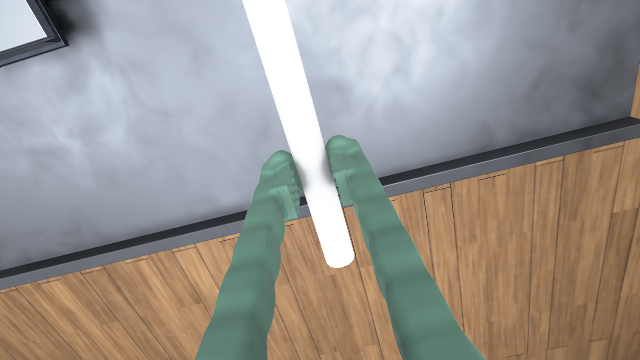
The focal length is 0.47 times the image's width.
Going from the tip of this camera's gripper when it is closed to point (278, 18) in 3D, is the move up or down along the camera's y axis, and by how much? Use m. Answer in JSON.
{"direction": "up", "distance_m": 0.060}

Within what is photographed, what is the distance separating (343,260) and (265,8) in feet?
0.45

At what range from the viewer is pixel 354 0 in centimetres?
33.7

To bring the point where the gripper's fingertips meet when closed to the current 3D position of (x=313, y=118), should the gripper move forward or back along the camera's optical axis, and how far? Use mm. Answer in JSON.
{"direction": "back", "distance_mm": 21}

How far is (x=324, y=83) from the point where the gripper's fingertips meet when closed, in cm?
22.7

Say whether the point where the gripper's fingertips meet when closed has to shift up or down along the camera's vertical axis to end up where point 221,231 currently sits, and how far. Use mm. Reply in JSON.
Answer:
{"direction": "down", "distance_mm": 79}

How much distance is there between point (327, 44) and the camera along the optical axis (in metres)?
0.35

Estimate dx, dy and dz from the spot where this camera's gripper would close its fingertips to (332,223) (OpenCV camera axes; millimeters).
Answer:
(10, 32, 0)

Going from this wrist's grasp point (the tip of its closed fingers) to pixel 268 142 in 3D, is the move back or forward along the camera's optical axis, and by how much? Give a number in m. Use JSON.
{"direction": "forward", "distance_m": 0.230}

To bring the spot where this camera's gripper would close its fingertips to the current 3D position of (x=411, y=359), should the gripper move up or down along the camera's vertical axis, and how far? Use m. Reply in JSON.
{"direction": "down", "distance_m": 0.042}

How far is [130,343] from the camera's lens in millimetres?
1898

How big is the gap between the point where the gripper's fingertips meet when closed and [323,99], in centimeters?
22.7

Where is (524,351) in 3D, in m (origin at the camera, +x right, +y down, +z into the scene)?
(1.326, 1.112, 2.020)

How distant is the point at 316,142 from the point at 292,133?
0.50 inches

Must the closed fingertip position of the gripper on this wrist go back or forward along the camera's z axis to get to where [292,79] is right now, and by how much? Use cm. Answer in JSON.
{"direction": "back", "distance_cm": 3.2}

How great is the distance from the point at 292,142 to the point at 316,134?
13 mm

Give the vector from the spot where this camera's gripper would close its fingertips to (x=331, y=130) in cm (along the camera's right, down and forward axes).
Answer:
(1.8, -5.5, 22.5)

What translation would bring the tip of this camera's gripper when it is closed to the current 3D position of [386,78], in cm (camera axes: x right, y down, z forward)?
(8.3, -11.3, 19.9)

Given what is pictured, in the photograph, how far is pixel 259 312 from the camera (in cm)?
8.5

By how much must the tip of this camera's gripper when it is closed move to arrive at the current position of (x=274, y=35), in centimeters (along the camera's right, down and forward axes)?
(-1.6, -5.4, -4.0)
